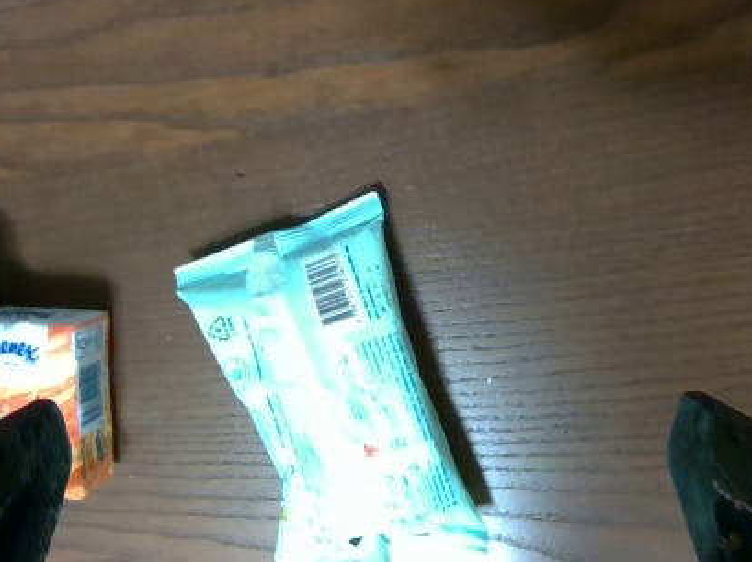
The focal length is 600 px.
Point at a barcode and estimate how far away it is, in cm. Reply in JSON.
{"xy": [324, 269], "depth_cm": 21.3}
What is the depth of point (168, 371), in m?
0.252
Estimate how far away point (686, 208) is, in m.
0.197
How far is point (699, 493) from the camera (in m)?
0.089
